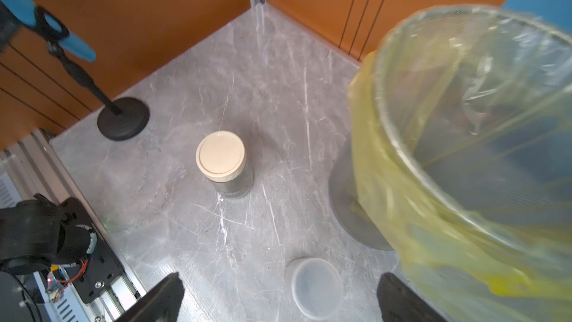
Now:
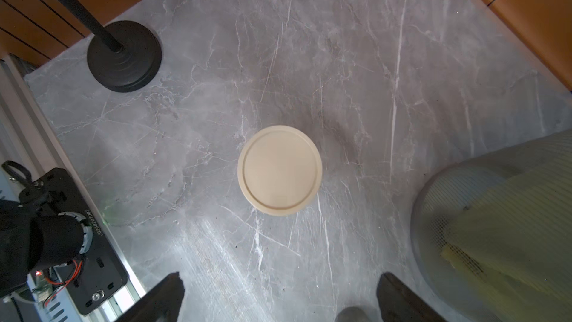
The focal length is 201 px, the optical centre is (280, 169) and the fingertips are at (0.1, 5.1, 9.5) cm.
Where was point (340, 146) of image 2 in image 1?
[274, 152]
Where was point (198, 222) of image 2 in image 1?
[178, 218]
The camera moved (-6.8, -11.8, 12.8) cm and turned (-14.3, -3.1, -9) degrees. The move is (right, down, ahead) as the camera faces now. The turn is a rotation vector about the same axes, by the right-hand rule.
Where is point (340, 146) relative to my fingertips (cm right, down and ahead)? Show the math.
Match in image 1: (274, 152)
Lens distortion: small
Corrected for the turn = (274, 152) rotated by (14.3, 3.1, 9) degrees = (292, 100)
Disparity in x = 292 - 340 = -48 px
Pixels from centre = 292 - 280 = 12 px
Depth = (focal length × move right - pixels from centre × move ahead) / disparity = (201 × (-6.8) - 12 × 12.8) / (-48) = (-1366.8 - 153.6) / (-48) = -1520.4 / (-48) = 31.7 cm
Right of the camera ≈ 9.5 cm
Down from the camera ≈ -3.4 cm
Offset = (right, down, depth) - fingertips = (9.5, -3.4, 31.7) - (0.1, 5.1, 9.5) = (9.4, -8.5, 22.2) cm
Would closing now pinch that exact spot? no
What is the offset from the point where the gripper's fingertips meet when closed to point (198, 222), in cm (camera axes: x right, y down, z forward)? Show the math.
Match in image 1: (178, 218)
Lens distortion: small
Corrected for the turn = (178, 218) rotated by (14.3, 3.1, 9) degrees = (191, 152)
Disparity in y = 152 - 222 = -70 px
Pixels from centre = 152 - 169 = -17 px
Depth = (focal length × move down - pixels from centre × move ahead) / disparity = (201 × (-11.8) - (-17) × 12.8) / (-70) = (-2371.8 - (-217.6)) / (-70) = -2154.2 / (-70) = 30.8 cm
Right of the camera ≈ -12.4 cm
Down from the camera ≈ 7.5 cm
Offset = (right, down, depth) - fingertips = (-12.4, 7.5, 30.8) - (0.1, 5.1, 9.5) = (-12.5, 2.4, 21.3) cm
Would closing now pinch that exact spot? no
